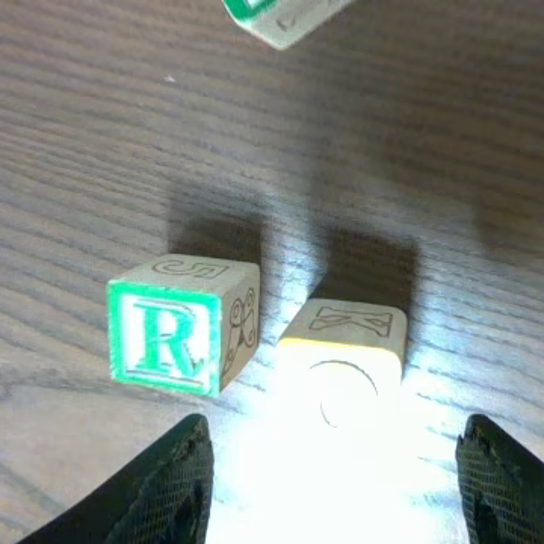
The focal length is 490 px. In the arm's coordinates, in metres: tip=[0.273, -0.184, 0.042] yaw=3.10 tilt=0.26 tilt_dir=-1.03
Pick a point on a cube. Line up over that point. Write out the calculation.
Cube: pixel (342, 346)
Where the gripper would land: (339, 393)
Gap right in the image ≈ 0.001 m
Gap up in the image ≈ 0.012 m
Image right, in the arm's axes = (cos(yaw), sin(yaw)) = (cos(3.10), sin(3.10)) = (-0.999, 0.042)
Image up, in the arm's axes = (-sin(yaw), cos(yaw)) = (-0.042, -0.999)
Move = gap right · image right + gap up · image up = 0.001 · (-0.999, 0.042) + 0.012 · (-0.042, -0.999) = (-0.002, -0.012) m
New position = tip + move = (0.273, -0.184) + (-0.002, -0.012) = (0.271, -0.196) m
Length of the move = √((-0.002)² + (-0.012)²) = 0.012 m
Lined up before the move (within 0.02 m)? 0.012 < 0.02, so yes
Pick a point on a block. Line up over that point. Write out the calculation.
Block: pixel (183, 301)
Where the gripper would land: (339, 393)
Gap right in the image ≈ -0.038 m
Gap up in the image ≈ 0.020 m
Image right, in the arm's axes = (cos(yaw), sin(yaw)) = (cos(3.10), sin(3.10)) = (-0.999, 0.042)
Image up, in the arm's axes = (-sin(yaw), cos(yaw)) = (-0.042, -0.999)
Move = gap right · image right + gap up · image up = -0.038 · (-0.999, 0.042) + 0.020 · (-0.042, -0.999) = (0.037, -0.022) m
New position = tip + move = (0.273, -0.184) + (0.037, -0.022) = (0.310, -0.206) m
Length of the move = √(0.037² + (-0.022)²) = 0.043 m
Lined up before the move (within 0.02 m)? 0.043 ≥ 0.02, so no
